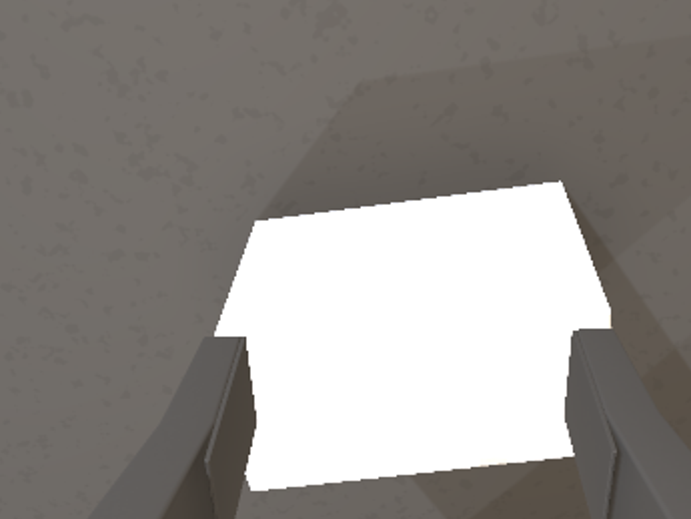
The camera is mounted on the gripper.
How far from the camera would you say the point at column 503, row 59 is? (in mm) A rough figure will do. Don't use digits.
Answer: Two hundred thirty-nine millimetres
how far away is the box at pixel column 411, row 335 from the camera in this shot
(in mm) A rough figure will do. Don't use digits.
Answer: Two hundred ten millimetres
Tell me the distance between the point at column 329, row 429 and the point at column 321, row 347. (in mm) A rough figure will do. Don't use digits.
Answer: Thirty-one millimetres
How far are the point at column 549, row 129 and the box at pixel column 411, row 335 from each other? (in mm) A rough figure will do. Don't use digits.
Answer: Ninety-five millimetres
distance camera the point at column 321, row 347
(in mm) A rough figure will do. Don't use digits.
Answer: Two hundred fourteen millimetres
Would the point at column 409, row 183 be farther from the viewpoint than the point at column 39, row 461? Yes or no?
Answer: No
